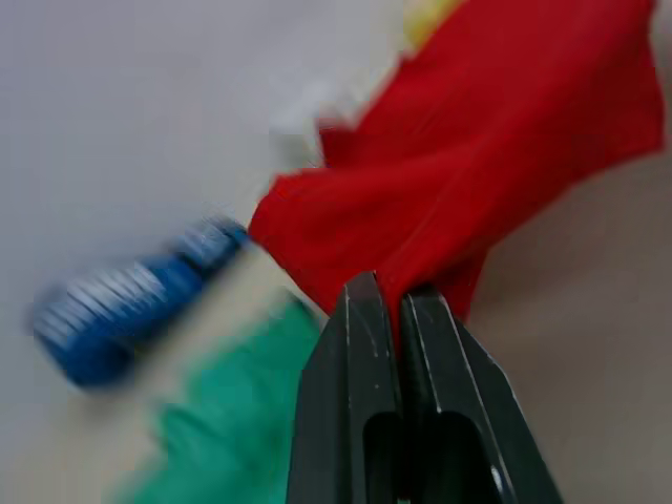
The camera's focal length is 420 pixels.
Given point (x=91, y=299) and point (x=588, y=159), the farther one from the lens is point (x=91, y=299).
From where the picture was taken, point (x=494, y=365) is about 64 mm away.
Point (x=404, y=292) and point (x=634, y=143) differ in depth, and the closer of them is point (x=404, y=292).
